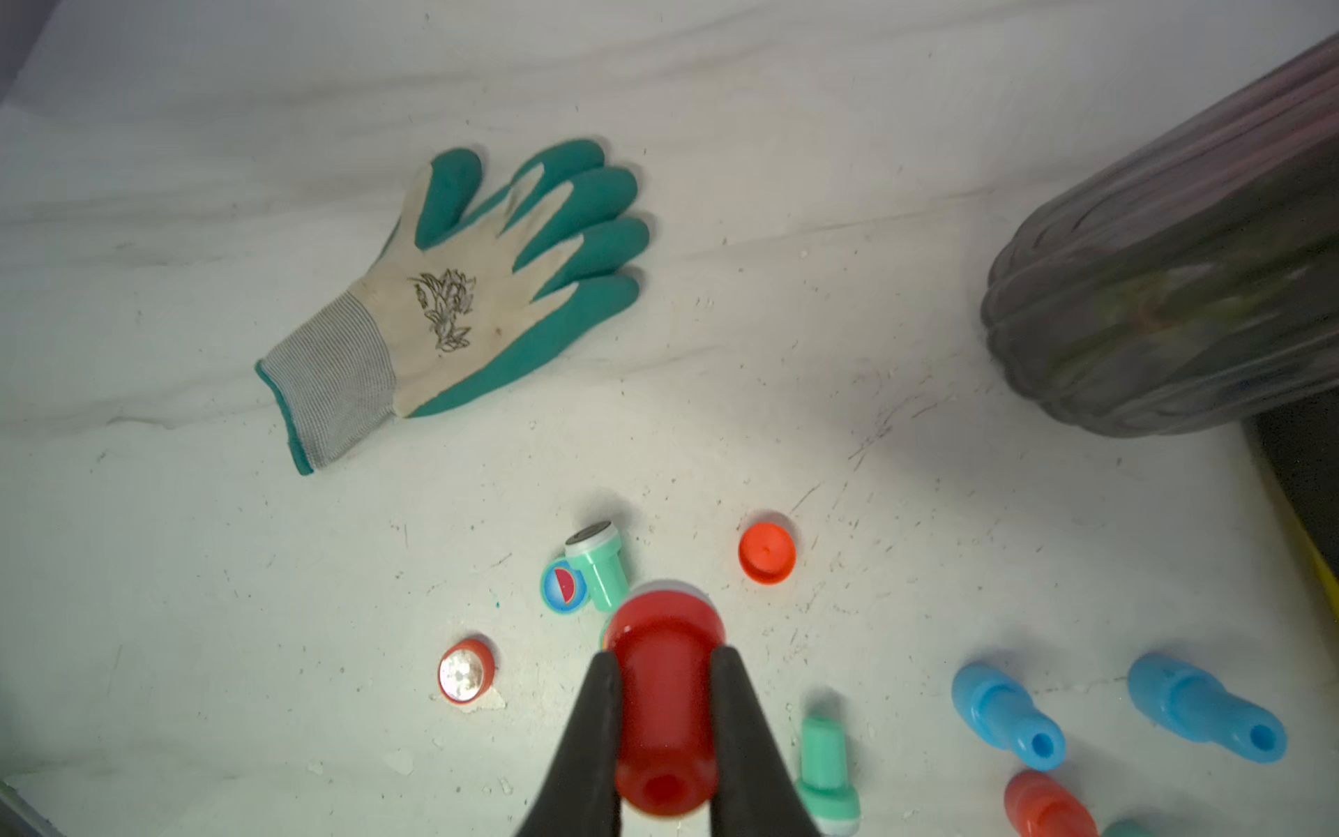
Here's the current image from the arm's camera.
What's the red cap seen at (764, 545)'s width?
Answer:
0.027 metres wide.
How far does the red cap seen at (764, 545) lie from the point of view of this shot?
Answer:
Maybe 0.225 metres.
